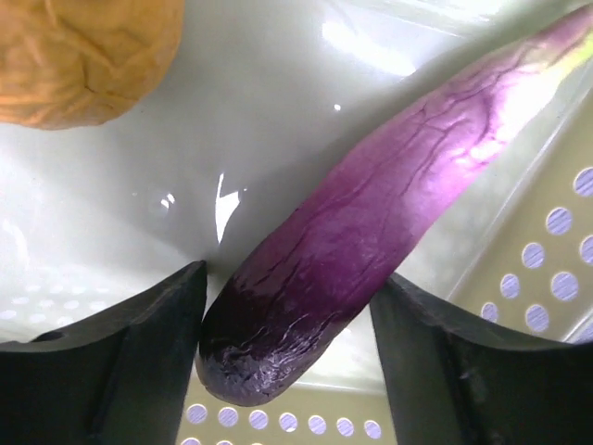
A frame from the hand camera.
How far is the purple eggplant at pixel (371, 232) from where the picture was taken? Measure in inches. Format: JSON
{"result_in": 4.0}
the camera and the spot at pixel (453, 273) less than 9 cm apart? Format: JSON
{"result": false}
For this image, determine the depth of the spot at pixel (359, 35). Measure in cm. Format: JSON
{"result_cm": 10.5}
